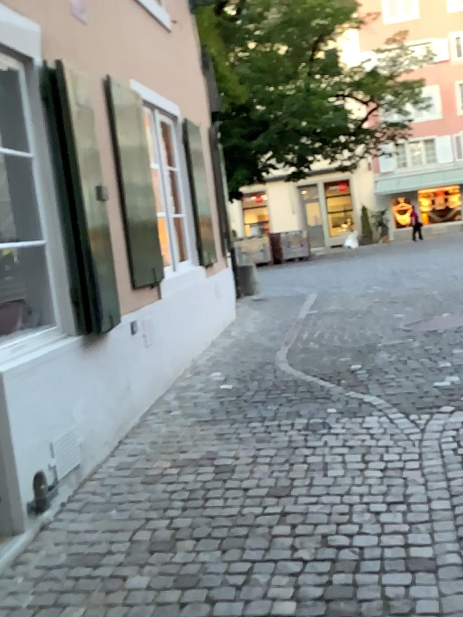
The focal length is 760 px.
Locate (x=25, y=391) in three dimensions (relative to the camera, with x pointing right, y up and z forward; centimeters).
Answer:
(-93, -37, 355)

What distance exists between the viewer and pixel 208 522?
11.1 ft

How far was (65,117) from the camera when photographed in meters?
4.21

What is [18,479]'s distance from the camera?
11.4 ft

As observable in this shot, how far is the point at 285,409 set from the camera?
5017 millimetres

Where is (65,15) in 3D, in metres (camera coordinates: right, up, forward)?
(-1.02, 1.80, 4.64)

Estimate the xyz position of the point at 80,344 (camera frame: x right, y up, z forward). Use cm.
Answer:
(-84, -19, 431)

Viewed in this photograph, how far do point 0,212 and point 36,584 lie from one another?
1.90m

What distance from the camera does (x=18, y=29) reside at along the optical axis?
3.77 m

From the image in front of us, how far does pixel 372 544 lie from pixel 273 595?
50 cm

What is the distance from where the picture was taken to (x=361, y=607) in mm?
2579

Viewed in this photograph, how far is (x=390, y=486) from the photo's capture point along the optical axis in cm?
354

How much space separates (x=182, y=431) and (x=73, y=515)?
1.25 metres

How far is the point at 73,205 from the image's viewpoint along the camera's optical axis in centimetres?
426

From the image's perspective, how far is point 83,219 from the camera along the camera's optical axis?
14.3 feet
